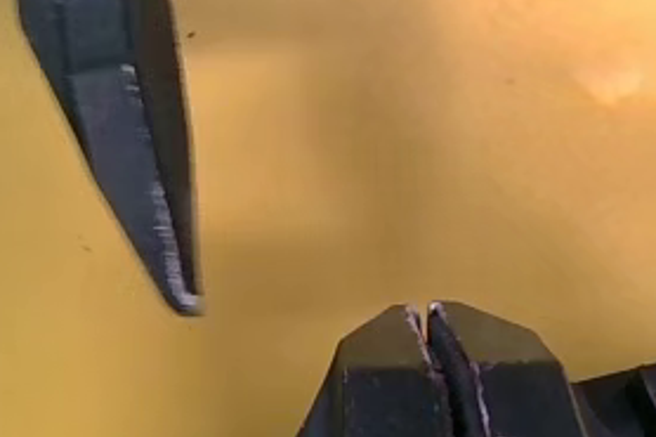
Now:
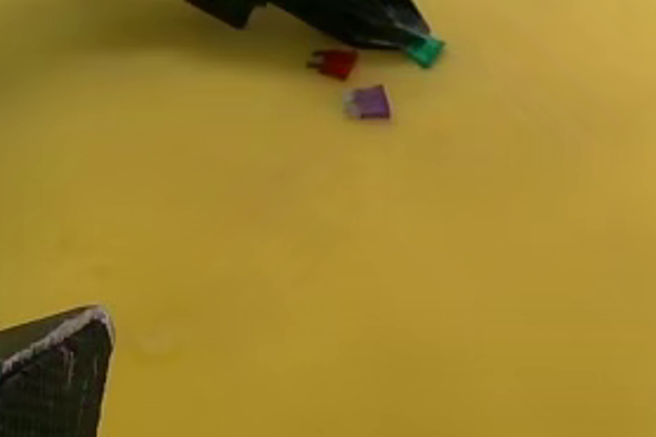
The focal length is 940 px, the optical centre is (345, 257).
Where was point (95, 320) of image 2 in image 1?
on the gripper
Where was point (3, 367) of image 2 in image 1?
on the gripper
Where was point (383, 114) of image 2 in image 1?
out of view
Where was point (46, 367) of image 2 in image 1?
on the gripper
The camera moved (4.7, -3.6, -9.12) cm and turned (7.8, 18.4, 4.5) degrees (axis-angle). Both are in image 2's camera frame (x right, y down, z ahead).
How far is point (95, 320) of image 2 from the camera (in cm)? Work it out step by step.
Same point in image 1: it moves with the camera, so can't triangulate
Depth ≈ 10.1 cm
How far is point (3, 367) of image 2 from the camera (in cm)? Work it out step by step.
Same point in image 1: it moves with the camera, so can't triangulate
Depth ≈ 7.5 cm
